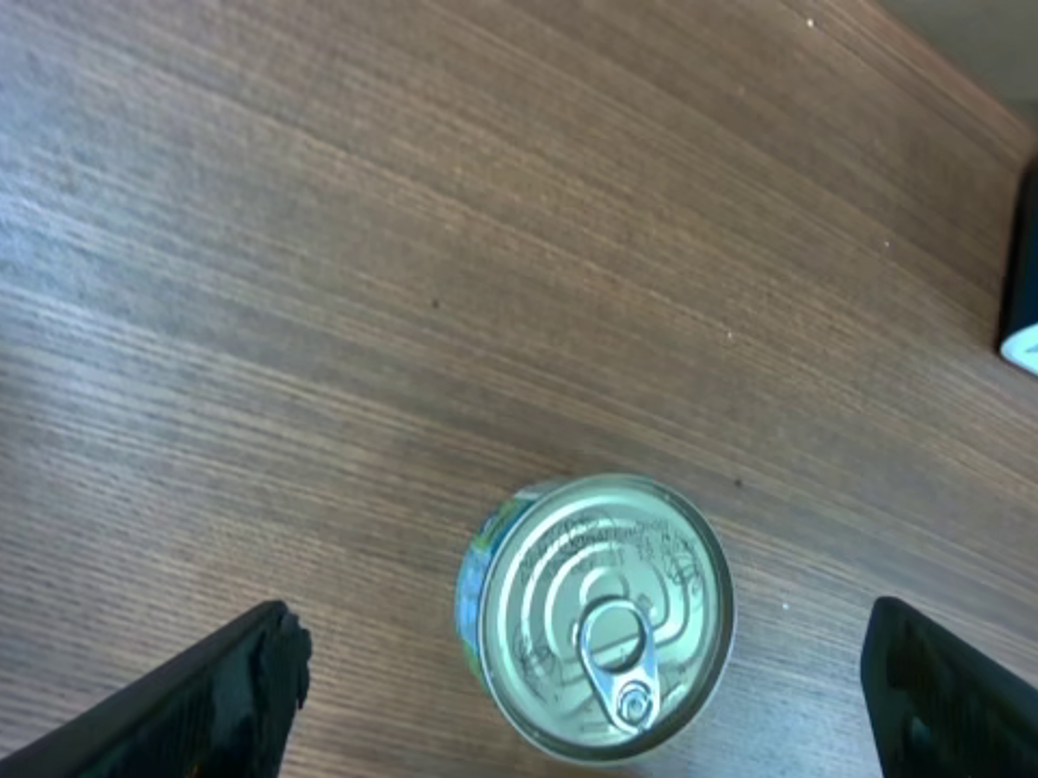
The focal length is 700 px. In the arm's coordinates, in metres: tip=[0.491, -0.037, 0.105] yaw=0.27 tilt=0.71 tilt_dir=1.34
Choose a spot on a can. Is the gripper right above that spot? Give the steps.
Can: pixel (595, 616)
Going straight down, the gripper lands at: (426, 563)
Error right in the image ~ 0.039 m
Error up in the image ~ -0.012 m
Image right, in the arm's axes = (cos(yaw), sin(yaw)) = (cos(0.27), sin(0.27)) = (0.964, 0.267)
Image up, in the arm's axes = (-sin(yaw), cos(yaw)) = (-0.267, 0.964)
Move = error right * image right + error up * image up = 0.039 * (0.964, 0.267) + (-0.012) * (-0.267, 0.964) = (0.041, -0.001) m
New position = tip + move = (0.491, -0.037) + (0.041, -0.001) = (0.532, -0.038) m
Length of the move = sqrt(0.041**2 + (-0.001)**2) = 0.041 m
Lined up (within 0.02 m)? 0.041 >= 0.02, so no
